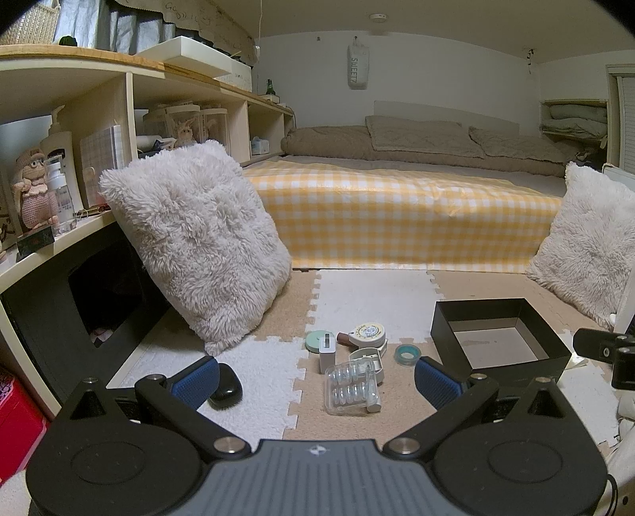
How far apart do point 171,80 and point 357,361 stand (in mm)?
693

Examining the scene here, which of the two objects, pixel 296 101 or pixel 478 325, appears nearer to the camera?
pixel 478 325

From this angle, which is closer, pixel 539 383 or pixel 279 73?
pixel 539 383

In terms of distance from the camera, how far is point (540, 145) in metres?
1.501

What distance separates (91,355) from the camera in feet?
1.236

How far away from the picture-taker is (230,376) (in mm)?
408

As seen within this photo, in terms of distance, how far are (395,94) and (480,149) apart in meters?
0.692

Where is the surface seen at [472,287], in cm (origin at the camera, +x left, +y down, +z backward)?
(-38.0, -0.6, -65.6)

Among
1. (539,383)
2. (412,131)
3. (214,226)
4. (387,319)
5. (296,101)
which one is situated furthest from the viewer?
(296,101)

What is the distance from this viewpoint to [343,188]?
65.4cm

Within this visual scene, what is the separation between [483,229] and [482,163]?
3.989 ft

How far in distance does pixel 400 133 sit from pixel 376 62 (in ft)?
2.014

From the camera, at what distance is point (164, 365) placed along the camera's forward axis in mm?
460

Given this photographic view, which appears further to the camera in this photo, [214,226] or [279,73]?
[279,73]

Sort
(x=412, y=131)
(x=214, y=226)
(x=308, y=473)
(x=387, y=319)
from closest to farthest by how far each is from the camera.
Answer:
(x=308, y=473)
(x=214, y=226)
(x=387, y=319)
(x=412, y=131)

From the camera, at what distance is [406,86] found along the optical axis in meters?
1.642

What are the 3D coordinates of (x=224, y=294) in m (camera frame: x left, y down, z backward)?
(0.157, 0.008, -0.487)

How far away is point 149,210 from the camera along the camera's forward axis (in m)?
0.374

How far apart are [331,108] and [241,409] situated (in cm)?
200.2

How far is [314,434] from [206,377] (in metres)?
0.270

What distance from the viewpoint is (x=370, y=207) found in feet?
2.165

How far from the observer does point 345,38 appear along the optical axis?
1492 mm

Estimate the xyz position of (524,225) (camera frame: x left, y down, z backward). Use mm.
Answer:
(-550, -172, -631)
